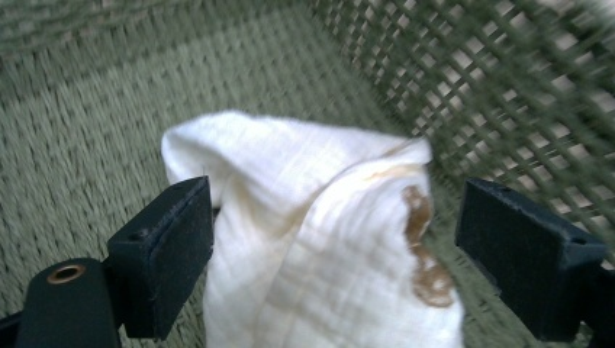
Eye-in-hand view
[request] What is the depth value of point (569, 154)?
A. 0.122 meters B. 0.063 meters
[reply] A
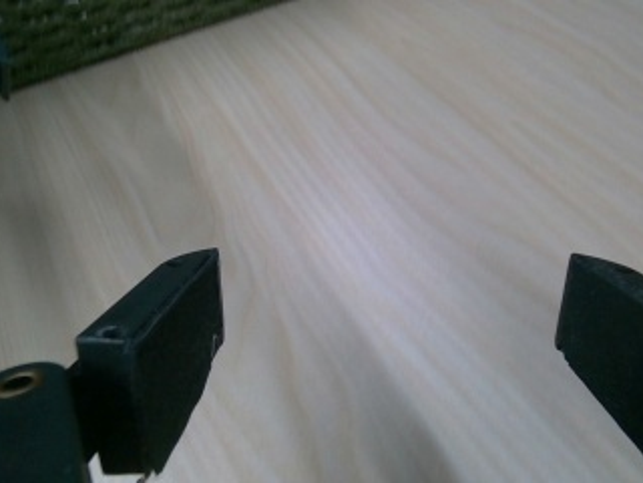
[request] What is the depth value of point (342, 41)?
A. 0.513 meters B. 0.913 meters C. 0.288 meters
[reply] C
